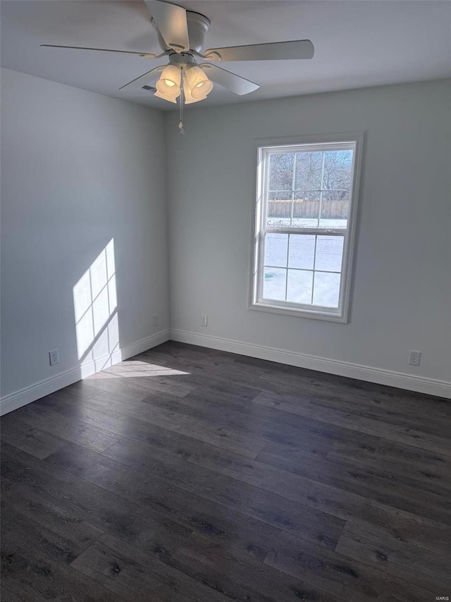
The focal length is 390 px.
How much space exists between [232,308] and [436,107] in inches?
100

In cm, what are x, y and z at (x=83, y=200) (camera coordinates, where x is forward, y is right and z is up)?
(343, -125, 89)

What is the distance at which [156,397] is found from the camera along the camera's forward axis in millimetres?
3309

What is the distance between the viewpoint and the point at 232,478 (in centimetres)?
234

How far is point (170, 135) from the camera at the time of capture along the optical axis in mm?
4238

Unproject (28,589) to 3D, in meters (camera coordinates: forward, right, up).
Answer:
(1.66, -0.84, -1.23)

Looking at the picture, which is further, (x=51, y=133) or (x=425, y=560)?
(x=51, y=133)

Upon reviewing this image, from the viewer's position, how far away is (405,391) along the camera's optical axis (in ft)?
11.4

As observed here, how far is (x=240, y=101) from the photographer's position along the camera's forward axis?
3.67 metres

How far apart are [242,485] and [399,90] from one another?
3.15 meters

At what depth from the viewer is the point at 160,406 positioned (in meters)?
3.15

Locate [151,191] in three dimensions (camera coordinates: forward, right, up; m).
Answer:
(4.20, -0.80, 1.18)

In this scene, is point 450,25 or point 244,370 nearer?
point 450,25

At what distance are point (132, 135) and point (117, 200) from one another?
68 centimetres

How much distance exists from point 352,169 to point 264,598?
3143 mm

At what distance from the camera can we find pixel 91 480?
7.55ft

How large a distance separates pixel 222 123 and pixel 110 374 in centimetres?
272

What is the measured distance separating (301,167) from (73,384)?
115 inches

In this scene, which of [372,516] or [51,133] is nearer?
[372,516]

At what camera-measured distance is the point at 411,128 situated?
312 centimetres

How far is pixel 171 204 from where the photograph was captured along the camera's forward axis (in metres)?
4.41

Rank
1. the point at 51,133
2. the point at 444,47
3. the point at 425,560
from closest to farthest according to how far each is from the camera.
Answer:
the point at 425,560 < the point at 444,47 < the point at 51,133

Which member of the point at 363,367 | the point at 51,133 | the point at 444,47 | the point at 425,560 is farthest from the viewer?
the point at 363,367
